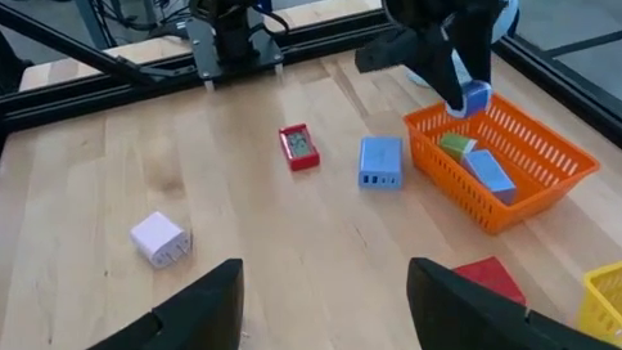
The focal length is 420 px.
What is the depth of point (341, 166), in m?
0.48
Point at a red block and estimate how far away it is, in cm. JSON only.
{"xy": [486, 272], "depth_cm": 34.7}
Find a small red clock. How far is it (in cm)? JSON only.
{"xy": [300, 151], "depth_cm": 48.9}
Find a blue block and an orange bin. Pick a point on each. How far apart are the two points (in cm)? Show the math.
Blue block: pixel (379, 152), depth ≈ 45.5 cm
Orange bin: pixel (545, 164), depth ≈ 42.3 cm
Offset across the image ≈ 16.4 cm
Depth offset = 45.5 - 42.3 = 3.2 cm
Total distance = √(offset across the image² + depth offset²) = √(16.4² + 3.2²) = 16.7 cm
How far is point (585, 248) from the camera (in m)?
0.38
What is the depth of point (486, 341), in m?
0.07
